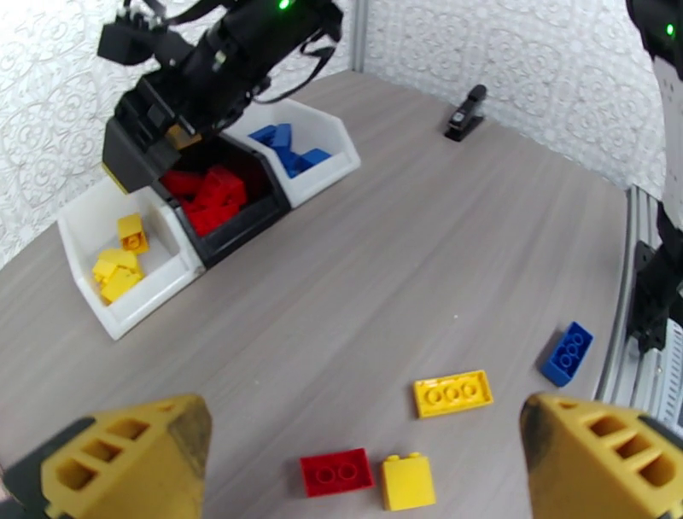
Would the hand remain short of the yellow brick at column 464, row 392 following a 28 centimetres forward move along its axis? True or false?
false
How close are the fingertips to the blue brick at column 560, row 368, distance-wise? Report lengths in centimetres. Roughly is fine. Leave out the unit.
27
Is the yellow brick at column 464, row 392 located at the right of the gripper, in this picture? True or false?
true
